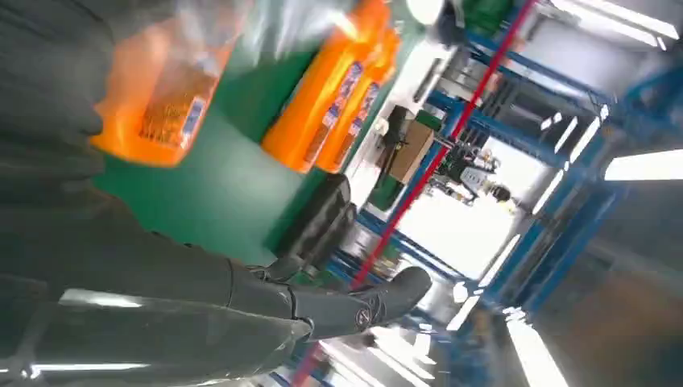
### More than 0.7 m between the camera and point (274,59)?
no

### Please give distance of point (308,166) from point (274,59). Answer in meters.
0.155 m

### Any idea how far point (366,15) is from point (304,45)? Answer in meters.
0.092 m

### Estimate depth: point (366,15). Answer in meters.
0.457 m

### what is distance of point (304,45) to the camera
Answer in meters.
0.459 m

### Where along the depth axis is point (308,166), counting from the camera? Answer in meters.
0.512 m

